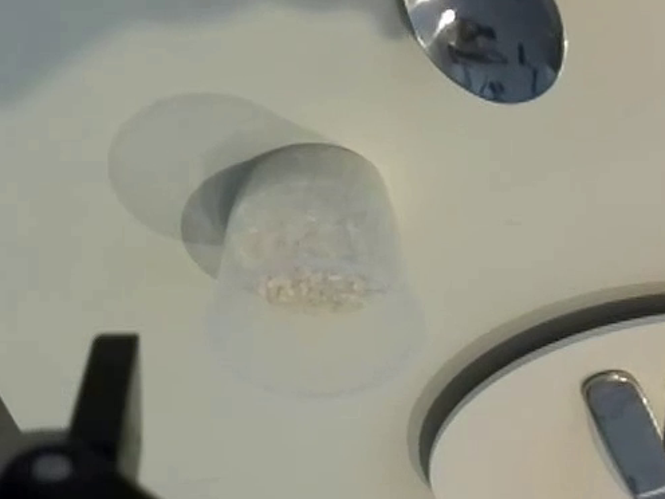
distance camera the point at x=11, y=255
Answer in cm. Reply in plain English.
The point at x=11, y=255 appears at a camera distance of 38.2 centimeters.

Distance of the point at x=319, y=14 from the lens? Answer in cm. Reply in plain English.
The point at x=319, y=14 lies at roughly 30.9 centimeters from the camera.

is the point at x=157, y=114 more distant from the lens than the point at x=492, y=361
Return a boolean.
False

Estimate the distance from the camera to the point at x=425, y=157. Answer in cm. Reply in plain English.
The range from the camera to the point at x=425, y=157 is 35.2 centimeters.

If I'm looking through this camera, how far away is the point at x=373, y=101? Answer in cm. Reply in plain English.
Along the camera's viewing axis, the point at x=373, y=101 is 33.4 centimeters out.

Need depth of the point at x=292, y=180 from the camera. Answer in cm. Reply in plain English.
The point at x=292, y=180 is at a depth of 33.1 centimeters.

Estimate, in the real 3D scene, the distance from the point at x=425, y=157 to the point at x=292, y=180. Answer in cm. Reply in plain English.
The straight-line distance between the point at x=425, y=157 and the point at x=292, y=180 is 5.1 centimeters.

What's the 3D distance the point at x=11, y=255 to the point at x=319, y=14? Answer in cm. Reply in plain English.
Measured in 3D, the distance from the point at x=11, y=255 to the point at x=319, y=14 is 16.2 centimeters.

